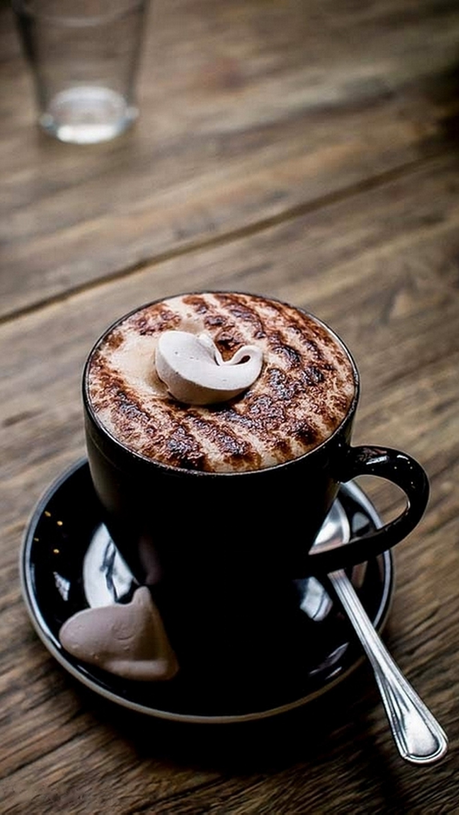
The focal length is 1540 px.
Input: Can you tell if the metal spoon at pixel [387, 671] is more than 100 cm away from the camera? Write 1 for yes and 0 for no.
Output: 0
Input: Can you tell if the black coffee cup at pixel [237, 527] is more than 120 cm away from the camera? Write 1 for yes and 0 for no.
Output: 0
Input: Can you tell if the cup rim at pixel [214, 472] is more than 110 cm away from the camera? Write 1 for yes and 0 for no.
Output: 0
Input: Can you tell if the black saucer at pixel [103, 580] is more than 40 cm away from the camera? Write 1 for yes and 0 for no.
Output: 1
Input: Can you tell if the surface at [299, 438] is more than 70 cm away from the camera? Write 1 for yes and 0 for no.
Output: 0
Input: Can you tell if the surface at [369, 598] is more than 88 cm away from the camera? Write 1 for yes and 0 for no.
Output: 0
